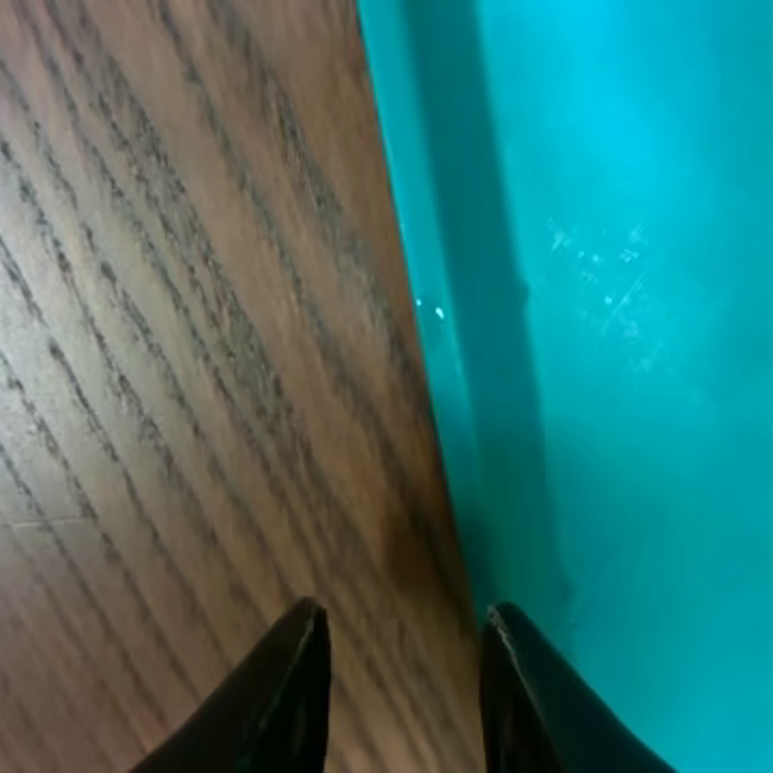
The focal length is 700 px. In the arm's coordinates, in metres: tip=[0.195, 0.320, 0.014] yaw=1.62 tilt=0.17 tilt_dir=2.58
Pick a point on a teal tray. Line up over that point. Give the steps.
Teal tray: pixel (744, 200)
Spot straight below the gripper: (389, 561)
Offset right in the picture ≈ 0.051 m
Offset up in the picture ≈ 0.058 m
Picture right, in the arm's axes = (cos(yaw), sin(yaw)) = (cos(1.62), sin(1.62)) = (-0.049, 0.999)
Picture up, in the arm's axes = (-sin(yaw), cos(yaw)) = (-0.999, -0.049)
Move = offset right · picture right + offset up · picture up = 0.051 · (-0.049, 0.999) + 0.058 · (-0.999, -0.049) = (-0.060, 0.048) m
Goal = tip + move = (0.195, 0.320) + (-0.060, 0.048) = (0.135, 0.368) m
Distance to move = √((-0.060)² + 0.048²) = 0.077 m
Lined up to begin with (within 0.02 m)? 0.077 ≥ 0.02, so no
